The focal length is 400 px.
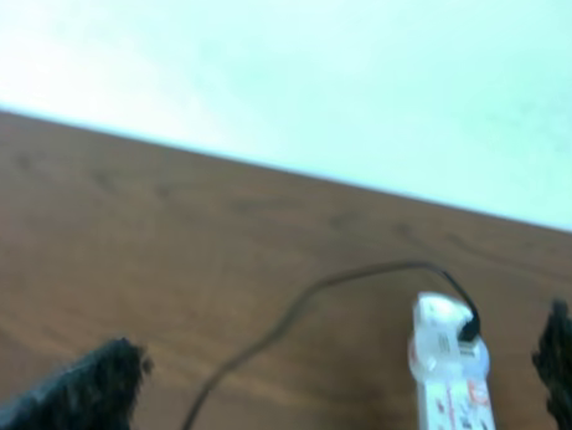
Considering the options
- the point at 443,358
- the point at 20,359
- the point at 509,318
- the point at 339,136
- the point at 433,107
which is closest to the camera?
the point at 443,358

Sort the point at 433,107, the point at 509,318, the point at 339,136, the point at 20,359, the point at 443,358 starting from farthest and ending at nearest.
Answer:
the point at 339,136
the point at 433,107
the point at 509,318
the point at 20,359
the point at 443,358

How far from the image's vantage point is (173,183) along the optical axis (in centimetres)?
58.3

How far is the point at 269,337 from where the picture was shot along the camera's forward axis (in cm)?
41.3

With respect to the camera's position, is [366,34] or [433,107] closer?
[366,34]

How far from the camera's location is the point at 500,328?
1.434 feet

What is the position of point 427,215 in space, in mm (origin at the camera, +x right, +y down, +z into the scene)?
(208, 1, 575)

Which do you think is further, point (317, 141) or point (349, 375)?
point (317, 141)

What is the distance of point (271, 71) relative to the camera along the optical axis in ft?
1.744

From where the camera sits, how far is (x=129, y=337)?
404 millimetres

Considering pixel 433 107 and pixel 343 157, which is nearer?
pixel 433 107

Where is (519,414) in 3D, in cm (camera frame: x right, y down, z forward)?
(22.4, 19.2, 36.5)

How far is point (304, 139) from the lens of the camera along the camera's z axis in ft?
1.929

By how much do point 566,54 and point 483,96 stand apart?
0.098 metres

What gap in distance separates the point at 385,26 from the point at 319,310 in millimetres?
336

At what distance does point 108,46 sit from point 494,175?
0.564m

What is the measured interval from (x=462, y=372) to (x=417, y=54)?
1.179ft

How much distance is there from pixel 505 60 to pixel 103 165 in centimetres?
55.1

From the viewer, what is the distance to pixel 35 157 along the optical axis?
0.602 m

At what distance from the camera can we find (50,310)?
42.1 cm

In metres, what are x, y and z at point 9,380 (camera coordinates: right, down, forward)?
(-0.236, 0.143, 0.368)

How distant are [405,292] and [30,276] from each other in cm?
41.1

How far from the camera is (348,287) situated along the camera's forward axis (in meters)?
0.467
